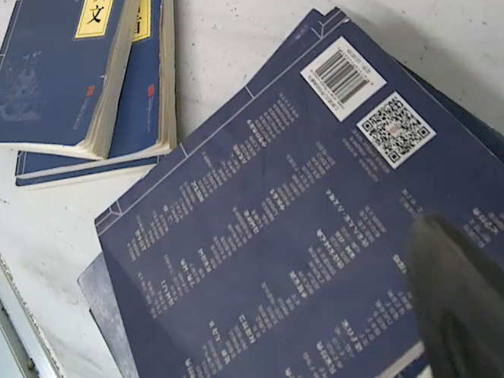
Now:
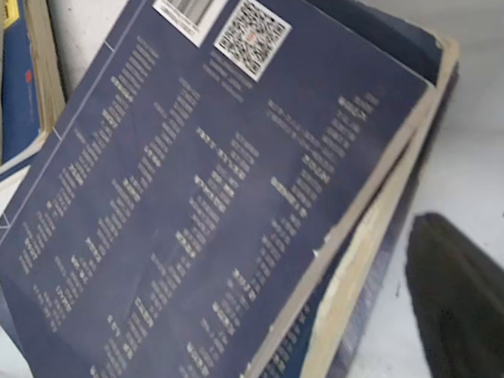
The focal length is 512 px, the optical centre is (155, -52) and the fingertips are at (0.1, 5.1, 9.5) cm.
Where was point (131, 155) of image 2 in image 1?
[256, 192]
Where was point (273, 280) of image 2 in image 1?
[382, 340]
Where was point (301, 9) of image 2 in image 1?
[449, 122]
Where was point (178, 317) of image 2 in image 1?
[281, 343]
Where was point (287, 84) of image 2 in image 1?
[424, 180]
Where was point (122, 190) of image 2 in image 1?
[242, 218]
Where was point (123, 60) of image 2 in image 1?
[262, 109]
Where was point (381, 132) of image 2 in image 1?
out of view
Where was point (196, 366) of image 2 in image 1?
out of view
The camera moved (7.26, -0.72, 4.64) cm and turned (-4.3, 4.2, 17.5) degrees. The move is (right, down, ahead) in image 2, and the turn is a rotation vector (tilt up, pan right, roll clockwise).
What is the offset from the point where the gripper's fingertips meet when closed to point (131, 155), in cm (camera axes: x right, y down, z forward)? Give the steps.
Same point in image 1: (256, 192)
Lens distortion: small
With the camera's turn undone = (256, 192) rotated by (4.3, -4.2, -17.5) degrees = (275, 110)
Parallax in x = 275 - 131 = 144 px
Pixels from centre = 275 - 155 = 120 px
Depth = (focal length * move right - pixels from centre * move ahead) / parallax = (512 * 7.26 - 120 * 4.64) / 144 = (3717.12 - 556.8) / 144 = 3160.32 / 144 = 21.9 cm
Right of the camera: about -1.0 cm
Down from the camera: about 8.3 cm
From the fingertips = (right, down, depth) - fingertips = (-1.0, 8.3, 21.9) - (0.1, 5.1, 9.5) = (-1.1, 3.2, 12.4) cm
Between the fingers? no
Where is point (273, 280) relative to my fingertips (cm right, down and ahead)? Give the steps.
Same point in image 1: (382, 340)
Lens distortion: small
With the camera's turn undone = (382, 340) rotated by (4.3, -4.2, -17.5) degrees = (422, 198)
Parallax in x = 422 - 273 = 149 px
Pixels from centre = 422 - 155 = 267 px
Depth = (focal length * move right - pixels from centre * move ahead) / parallax = (512 * 7.26 - 267 * 4.64) / 149 = (3717.12 - 1238.88) / 149 = 2478.24 / 149 = 16.6 cm
Right of the camera: about 3.9 cm
Down from the camera: about 10.0 cm
From the fingertips = (right, down, depth) - fingertips = (3.9, 10.0, 16.6) - (0.1, 5.1, 9.5) = (3.8, 4.9, 7.1) cm
Between the fingers? no
